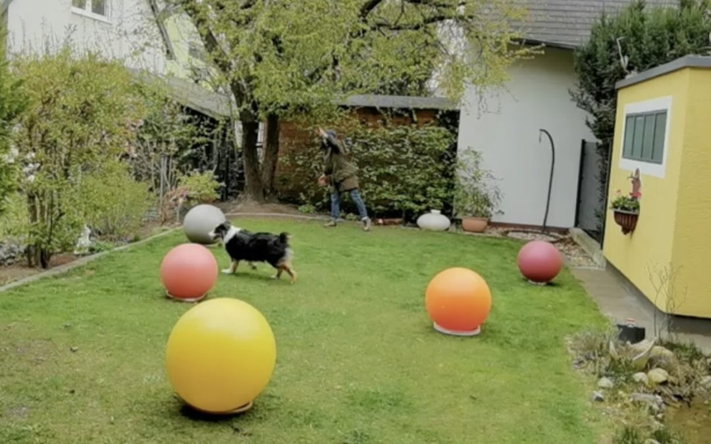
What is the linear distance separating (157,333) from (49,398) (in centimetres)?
156

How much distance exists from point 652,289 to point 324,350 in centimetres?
385

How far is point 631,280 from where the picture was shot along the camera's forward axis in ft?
28.0

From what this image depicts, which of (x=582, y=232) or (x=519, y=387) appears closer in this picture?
(x=519, y=387)

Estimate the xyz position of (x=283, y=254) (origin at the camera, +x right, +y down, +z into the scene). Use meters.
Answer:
(-0.83, 0.37, 8.00)

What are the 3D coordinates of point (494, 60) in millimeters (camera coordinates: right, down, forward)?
(2637, -3067, 13148)

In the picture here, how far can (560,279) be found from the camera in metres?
9.50

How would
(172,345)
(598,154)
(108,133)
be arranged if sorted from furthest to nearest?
(598,154)
(108,133)
(172,345)

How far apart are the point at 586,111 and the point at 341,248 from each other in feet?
19.7

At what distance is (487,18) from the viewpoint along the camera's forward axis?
1365 cm

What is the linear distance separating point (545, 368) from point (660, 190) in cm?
299

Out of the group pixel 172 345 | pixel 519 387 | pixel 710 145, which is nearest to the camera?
pixel 172 345

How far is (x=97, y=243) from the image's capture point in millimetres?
9695

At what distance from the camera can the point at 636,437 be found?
4340mm

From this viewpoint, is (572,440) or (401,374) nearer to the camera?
(572,440)

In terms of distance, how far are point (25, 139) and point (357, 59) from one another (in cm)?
723

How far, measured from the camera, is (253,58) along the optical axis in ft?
42.5

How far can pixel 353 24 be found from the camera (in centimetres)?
1280

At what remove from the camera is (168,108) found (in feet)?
47.7

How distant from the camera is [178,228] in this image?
1191 centimetres

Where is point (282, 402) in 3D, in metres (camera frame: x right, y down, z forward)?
(-0.49, 1.21, 4.63)

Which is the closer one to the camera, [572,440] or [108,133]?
[572,440]

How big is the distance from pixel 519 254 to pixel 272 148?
7322 mm
